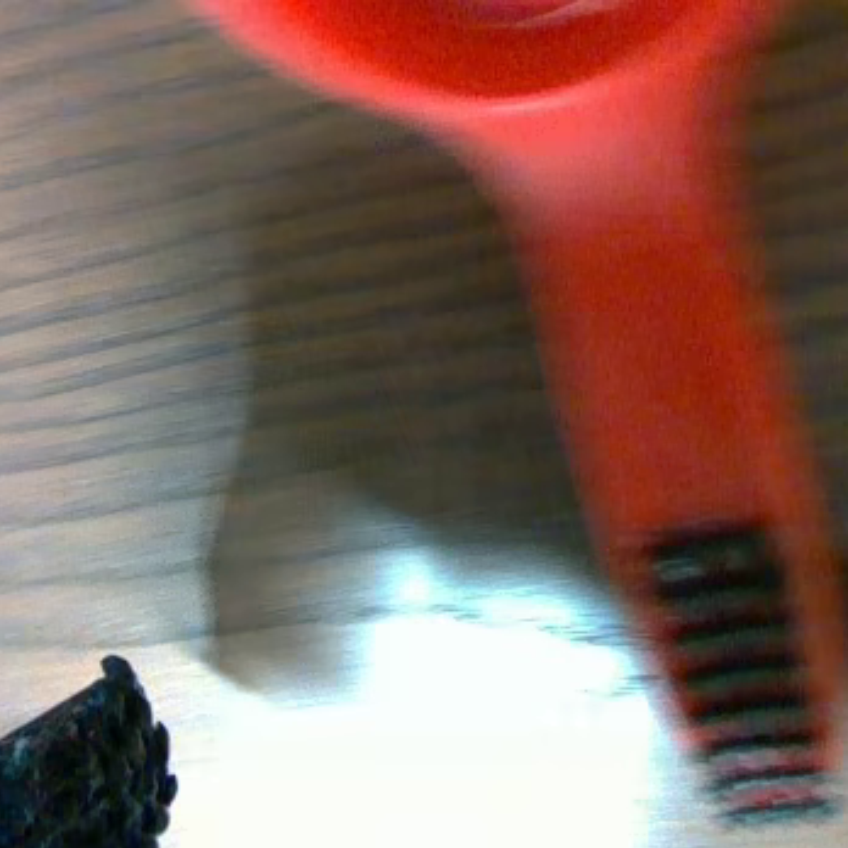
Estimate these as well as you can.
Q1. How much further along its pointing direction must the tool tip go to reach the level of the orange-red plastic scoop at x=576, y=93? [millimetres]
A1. 21 mm

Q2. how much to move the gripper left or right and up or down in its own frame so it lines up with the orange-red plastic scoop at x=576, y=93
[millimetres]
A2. 6 mm to the right, 69 mm up

